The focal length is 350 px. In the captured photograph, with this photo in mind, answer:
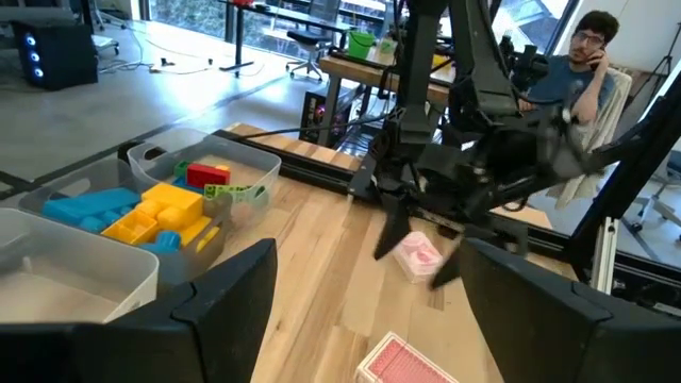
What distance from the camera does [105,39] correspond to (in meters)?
3.882

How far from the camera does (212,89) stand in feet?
12.012

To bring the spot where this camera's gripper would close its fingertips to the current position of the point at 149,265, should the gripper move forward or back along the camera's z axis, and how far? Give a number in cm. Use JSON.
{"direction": "forward", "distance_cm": 22.9}

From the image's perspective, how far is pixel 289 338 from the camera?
37.8 cm

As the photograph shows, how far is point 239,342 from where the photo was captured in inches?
3.01

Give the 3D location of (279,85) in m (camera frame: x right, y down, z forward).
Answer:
(-0.776, -1.334, 4.212)

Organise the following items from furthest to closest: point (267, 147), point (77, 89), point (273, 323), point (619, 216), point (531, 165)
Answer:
point (77, 89) → point (267, 147) → point (619, 216) → point (273, 323) → point (531, 165)

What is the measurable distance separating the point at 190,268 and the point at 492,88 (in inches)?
16.34

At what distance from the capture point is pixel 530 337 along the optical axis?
7.4 centimetres

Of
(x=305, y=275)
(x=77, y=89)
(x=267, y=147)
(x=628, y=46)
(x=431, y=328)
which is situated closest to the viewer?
(x=431, y=328)

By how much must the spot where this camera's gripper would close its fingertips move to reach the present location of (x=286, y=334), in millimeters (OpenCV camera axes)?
(-72, 136, 272)

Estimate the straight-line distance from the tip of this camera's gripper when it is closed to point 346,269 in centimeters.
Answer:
38.9

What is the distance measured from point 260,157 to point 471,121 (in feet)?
1.170

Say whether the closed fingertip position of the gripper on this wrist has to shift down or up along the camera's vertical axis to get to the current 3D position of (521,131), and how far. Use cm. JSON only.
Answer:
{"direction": "up", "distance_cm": 8.6}

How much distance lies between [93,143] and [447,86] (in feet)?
7.537

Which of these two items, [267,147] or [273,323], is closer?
[273,323]

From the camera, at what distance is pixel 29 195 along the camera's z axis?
372 mm

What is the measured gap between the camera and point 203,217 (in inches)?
18.32

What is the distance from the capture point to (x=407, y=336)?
409 millimetres

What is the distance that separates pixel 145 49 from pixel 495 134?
16.807 ft

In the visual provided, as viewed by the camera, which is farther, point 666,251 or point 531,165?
point 666,251

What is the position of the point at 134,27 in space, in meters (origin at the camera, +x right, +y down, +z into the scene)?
(-2.988, -2.406, 4.895)

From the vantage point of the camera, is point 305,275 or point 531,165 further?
point 305,275

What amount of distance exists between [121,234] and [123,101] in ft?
10.462

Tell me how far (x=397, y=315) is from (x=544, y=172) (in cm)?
23.8

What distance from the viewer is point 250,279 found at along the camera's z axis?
0.081 meters

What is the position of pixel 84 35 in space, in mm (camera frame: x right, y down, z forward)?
(-2268, -1398, 2995)
